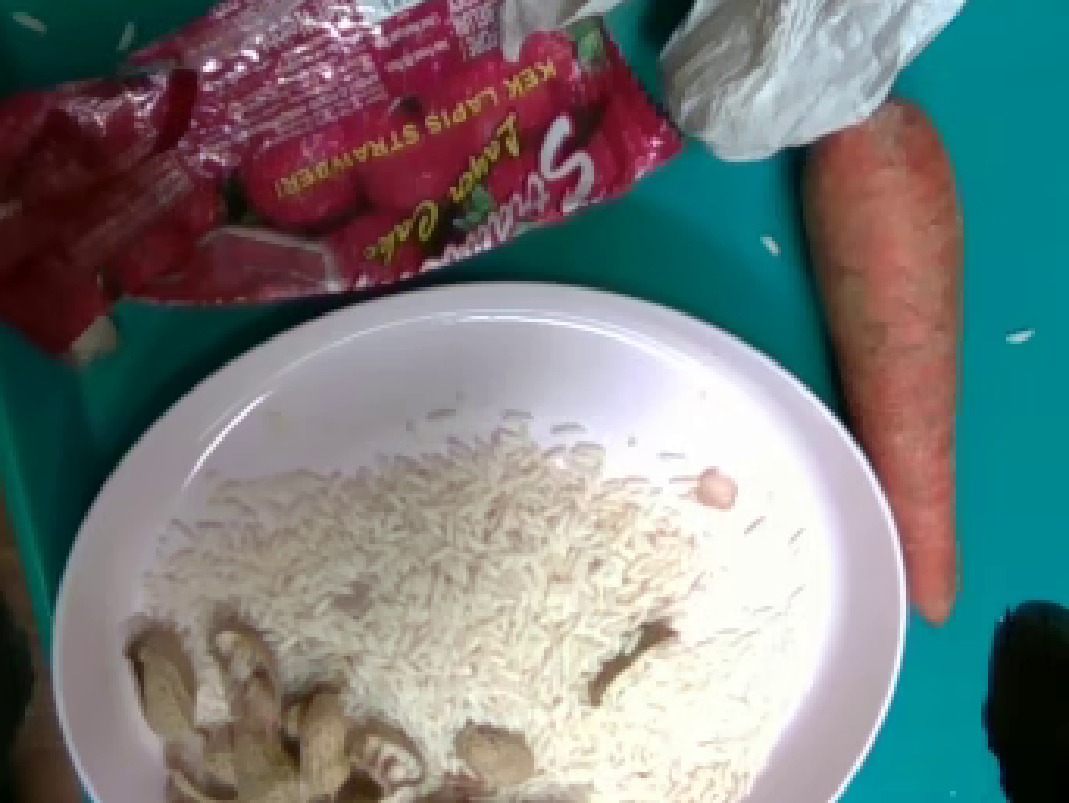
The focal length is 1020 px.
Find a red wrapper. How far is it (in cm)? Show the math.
Position in the image: (323, 148)
Opposite edges: (195, 23), (304, 296)
Size in the image = sqrt((304 - 195)**2 + (296 - 23)**2) = 294 px
Real size ~ 5.1 cm
Distance from the camera = focal length * real size / size in the image = 1020 * 5.1 / 294 = 17.7 cm
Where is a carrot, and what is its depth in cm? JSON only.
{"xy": [876, 167], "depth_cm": 18.9}
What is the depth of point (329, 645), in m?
0.23
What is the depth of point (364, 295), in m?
0.21
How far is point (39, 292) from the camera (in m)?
0.17
